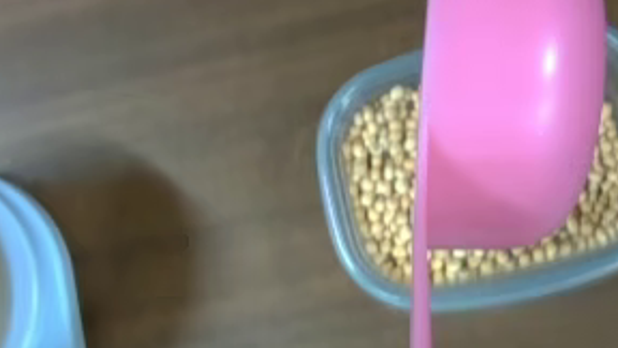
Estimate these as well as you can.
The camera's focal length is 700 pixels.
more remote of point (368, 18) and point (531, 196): point (368, 18)
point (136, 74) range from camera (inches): 17
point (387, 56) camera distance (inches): 16
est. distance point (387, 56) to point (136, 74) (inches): 6
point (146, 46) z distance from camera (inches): 17
